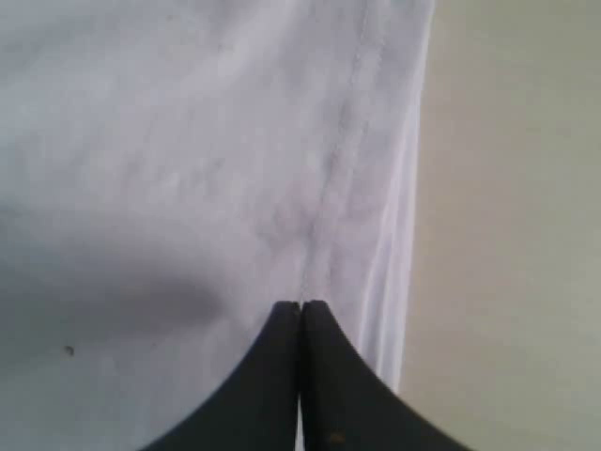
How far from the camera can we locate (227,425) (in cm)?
6.6

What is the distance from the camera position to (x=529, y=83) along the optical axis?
146mm

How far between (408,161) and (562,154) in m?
0.05

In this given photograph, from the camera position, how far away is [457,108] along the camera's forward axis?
0.15 m

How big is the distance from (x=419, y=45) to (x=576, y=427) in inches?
5.00

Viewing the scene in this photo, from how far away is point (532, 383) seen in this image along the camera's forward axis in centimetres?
14.4

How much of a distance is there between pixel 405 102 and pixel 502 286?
6.5 centimetres

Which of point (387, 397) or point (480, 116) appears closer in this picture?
point (387, 397)

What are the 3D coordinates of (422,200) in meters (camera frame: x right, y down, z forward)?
(0.039, -0.002, 0.147)

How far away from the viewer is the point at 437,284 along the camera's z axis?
5.76 inches

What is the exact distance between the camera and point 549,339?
0.14m

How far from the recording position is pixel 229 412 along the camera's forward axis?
0.07m

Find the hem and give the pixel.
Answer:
(331,179)

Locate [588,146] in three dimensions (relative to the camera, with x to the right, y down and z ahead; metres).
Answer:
(0.089, -0.019, 0.145)

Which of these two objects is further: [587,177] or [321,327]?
[587,177]

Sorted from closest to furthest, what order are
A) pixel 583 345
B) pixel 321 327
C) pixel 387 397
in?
pixel 387 397
pixel 321 327
pixel 583 345

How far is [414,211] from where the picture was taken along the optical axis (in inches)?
5.77

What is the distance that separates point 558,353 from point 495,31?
10.2 centimetres
